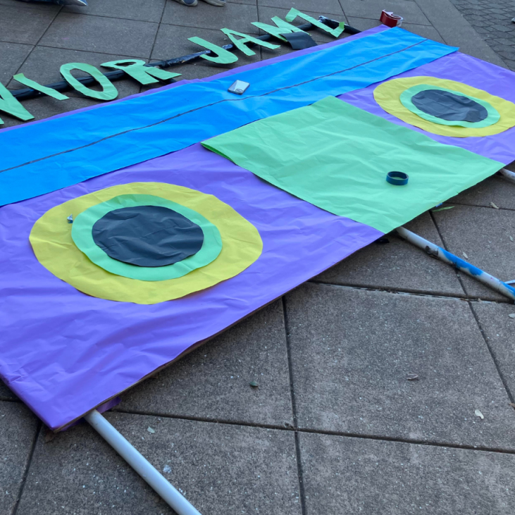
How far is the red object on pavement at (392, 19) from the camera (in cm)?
530.5
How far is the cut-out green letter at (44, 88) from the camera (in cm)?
367.6
